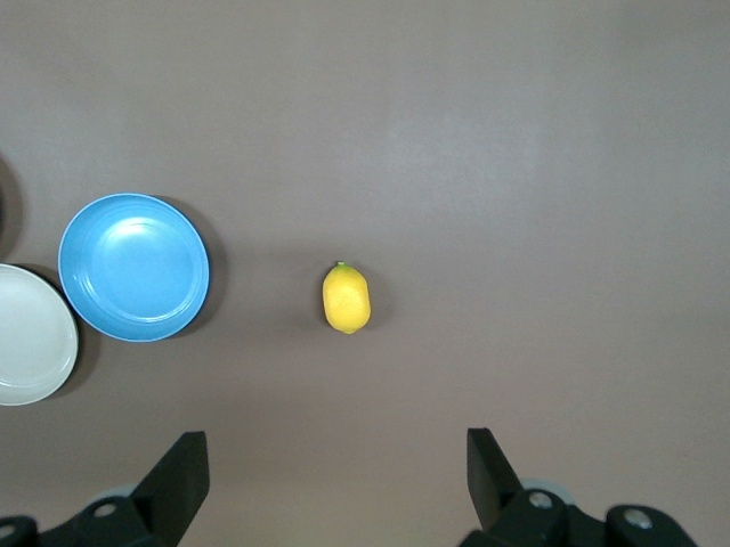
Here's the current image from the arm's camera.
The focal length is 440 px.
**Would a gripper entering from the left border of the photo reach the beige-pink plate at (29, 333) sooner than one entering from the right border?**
Yes.

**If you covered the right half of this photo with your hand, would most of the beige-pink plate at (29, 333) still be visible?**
Yes.

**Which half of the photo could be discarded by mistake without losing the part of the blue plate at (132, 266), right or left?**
Right.

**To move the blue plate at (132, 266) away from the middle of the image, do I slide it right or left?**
Left.

